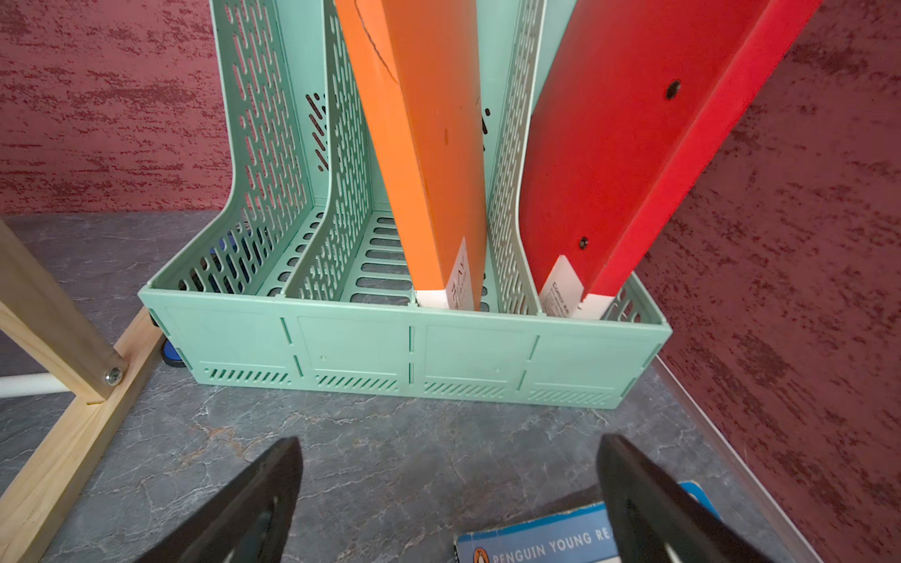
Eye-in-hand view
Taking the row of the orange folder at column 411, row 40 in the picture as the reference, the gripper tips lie below it.
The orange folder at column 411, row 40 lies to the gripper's left.
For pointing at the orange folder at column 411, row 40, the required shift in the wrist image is up.
